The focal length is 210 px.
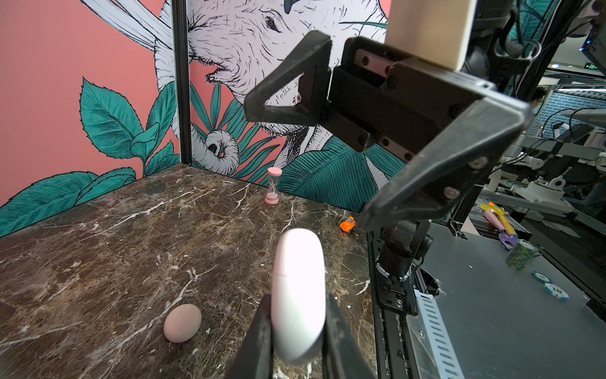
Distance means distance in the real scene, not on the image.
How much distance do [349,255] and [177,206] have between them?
470 millimetres

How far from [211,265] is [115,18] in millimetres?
635

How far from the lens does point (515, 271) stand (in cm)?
56.2

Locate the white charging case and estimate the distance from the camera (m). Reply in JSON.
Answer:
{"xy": [298, 295], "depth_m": 0.074}

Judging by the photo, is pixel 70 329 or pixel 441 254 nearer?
pixel 70 329

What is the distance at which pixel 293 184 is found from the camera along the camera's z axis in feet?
2.691

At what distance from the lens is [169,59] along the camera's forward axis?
2.369 ft

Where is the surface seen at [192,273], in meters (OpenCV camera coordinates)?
(-0.200, 0.161, 0.406)

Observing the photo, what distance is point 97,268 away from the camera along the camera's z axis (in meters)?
0.383

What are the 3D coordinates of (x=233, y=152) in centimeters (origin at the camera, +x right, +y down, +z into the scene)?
(-24.9, -11.1, 84.0)

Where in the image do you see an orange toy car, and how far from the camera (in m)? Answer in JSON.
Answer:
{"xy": [347, 224], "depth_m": 0.596}

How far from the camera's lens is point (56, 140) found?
0.488 metres

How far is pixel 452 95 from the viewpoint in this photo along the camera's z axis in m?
0.111

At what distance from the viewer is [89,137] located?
54.8 cm

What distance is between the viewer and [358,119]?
6.69 inches

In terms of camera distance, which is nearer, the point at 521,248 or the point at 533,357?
the point at 533,357

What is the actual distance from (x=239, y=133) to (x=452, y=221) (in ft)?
2.623

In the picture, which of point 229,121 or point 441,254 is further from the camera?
point 229,121

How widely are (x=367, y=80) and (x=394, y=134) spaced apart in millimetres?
44
